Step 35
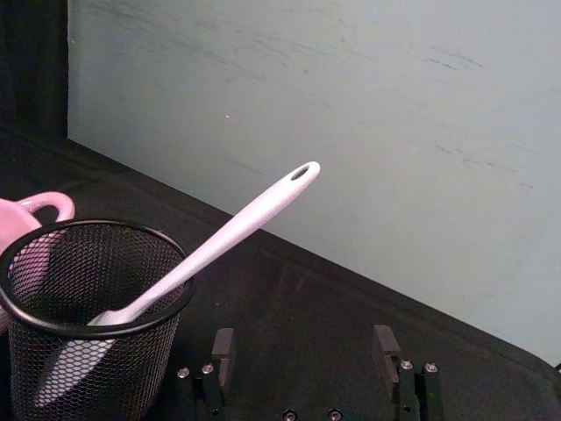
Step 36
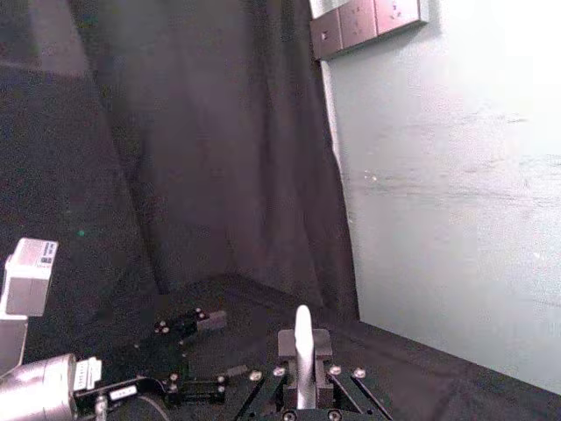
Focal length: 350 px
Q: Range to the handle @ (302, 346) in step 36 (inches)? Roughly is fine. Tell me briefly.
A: Approximately 6 in.
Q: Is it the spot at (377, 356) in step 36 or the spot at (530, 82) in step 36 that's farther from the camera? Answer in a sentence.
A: The spot at (530, 82) in step 36 is the farther one.
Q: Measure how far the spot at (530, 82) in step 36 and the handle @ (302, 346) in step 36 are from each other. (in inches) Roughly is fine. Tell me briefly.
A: Around 25 in.
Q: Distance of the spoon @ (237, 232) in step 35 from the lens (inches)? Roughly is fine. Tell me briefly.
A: Around 7 in.
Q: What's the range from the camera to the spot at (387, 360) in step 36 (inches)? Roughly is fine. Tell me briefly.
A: Around 18 in.
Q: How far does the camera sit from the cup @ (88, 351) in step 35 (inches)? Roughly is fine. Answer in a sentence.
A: Its depth is about 6 in.
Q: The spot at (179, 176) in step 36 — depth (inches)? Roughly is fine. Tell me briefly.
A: 31 in from the camera.
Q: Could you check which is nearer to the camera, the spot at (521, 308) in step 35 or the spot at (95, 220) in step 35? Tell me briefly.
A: the spot at (95, 220) in step 35
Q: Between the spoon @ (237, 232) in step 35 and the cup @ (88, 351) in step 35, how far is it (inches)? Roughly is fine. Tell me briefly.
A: Around 3 in.
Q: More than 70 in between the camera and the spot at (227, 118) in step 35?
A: nope
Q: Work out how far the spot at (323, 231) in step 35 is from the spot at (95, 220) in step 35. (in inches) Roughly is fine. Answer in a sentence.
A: The distance is about 23 in.
